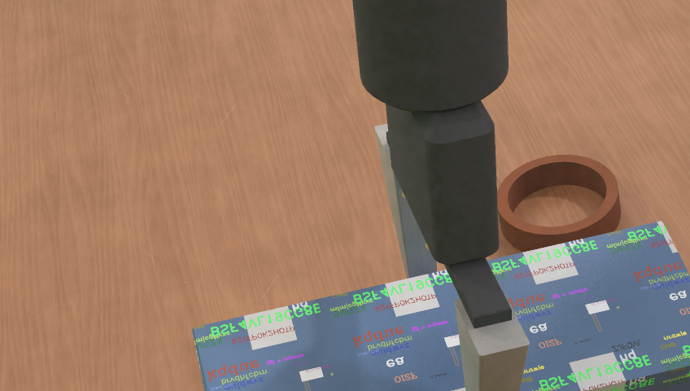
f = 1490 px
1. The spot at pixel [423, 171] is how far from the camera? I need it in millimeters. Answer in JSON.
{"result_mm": 529}
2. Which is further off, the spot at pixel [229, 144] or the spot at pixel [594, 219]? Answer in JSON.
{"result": "spot at pixel [229, 144]"}
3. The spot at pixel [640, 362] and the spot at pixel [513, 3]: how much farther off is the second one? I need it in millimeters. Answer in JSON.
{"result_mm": 804}
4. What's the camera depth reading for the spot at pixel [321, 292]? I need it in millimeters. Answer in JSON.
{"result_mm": 1149}
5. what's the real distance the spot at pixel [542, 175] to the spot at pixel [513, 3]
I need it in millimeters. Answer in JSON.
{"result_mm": 274}
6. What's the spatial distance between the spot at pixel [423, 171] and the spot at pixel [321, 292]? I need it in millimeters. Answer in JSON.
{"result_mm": 627}
